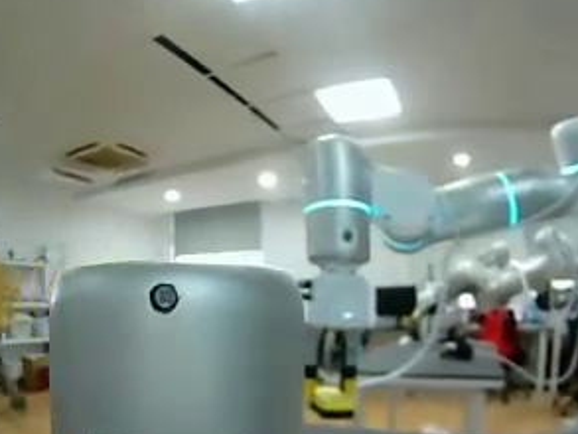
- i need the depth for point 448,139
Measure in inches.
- 156.8 inches.
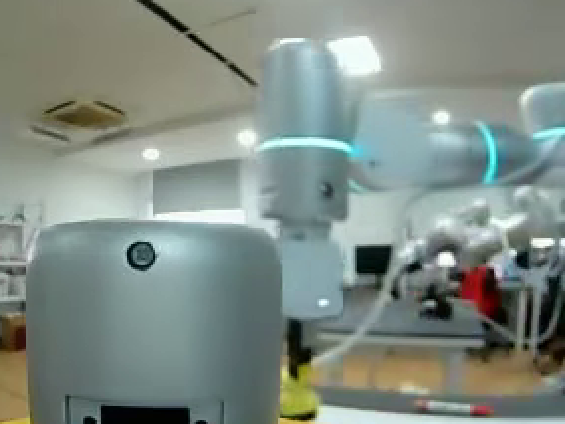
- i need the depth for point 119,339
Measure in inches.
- 2.5 inches.
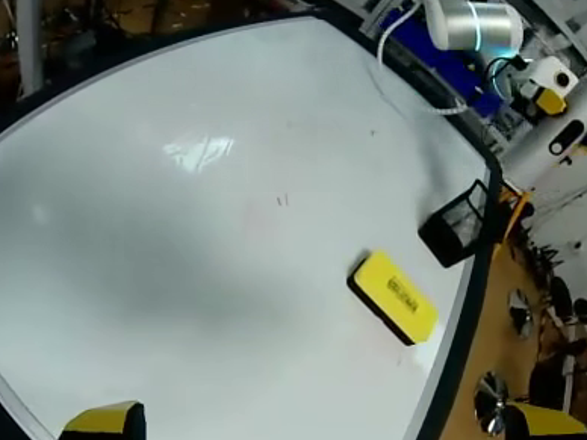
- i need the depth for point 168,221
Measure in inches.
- 11.4 inches.
